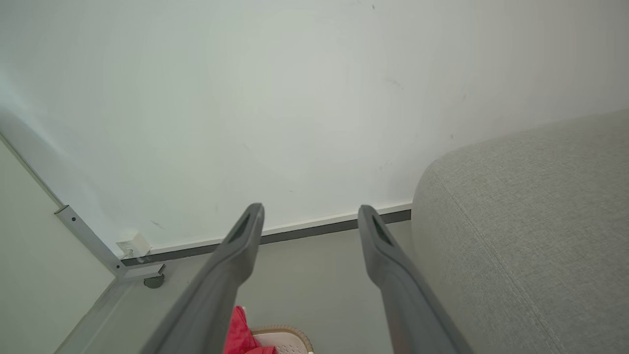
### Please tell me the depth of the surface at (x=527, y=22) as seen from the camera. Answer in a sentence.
Its depth is about 477 mm.

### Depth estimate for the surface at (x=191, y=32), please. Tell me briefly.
Close to 549 mm.

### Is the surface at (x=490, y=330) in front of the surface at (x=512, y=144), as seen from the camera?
yes

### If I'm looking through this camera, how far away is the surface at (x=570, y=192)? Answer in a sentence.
It's 241 mm away.

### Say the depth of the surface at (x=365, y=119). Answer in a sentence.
The depth is 622 mm.

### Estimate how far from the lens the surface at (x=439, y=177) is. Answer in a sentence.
The surface at (x=439, y=177) sits about 391 mm away.

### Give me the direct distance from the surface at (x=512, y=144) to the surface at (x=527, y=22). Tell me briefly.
Best guess: 352 mm.

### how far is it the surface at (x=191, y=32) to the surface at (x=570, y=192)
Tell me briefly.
Just about 744 mm.

